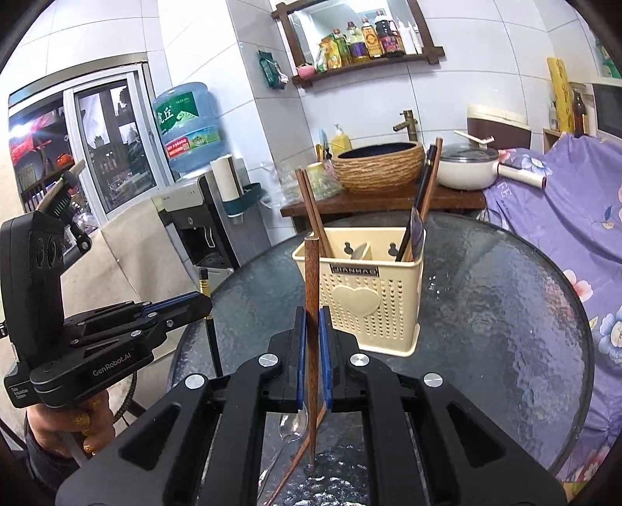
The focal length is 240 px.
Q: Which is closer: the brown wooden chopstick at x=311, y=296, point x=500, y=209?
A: The brown wooden chopstick at x=311, y=296.
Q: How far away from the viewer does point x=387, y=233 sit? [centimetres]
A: Approx. 27 centimetres.
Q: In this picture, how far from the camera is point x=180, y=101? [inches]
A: Approx. 28 inches.
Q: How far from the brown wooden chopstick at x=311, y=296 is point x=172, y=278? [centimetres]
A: Approx. 114 centimetres.
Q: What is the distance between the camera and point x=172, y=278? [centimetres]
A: Approx. 103 centimetres.
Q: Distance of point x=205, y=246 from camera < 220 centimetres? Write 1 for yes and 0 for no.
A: 1
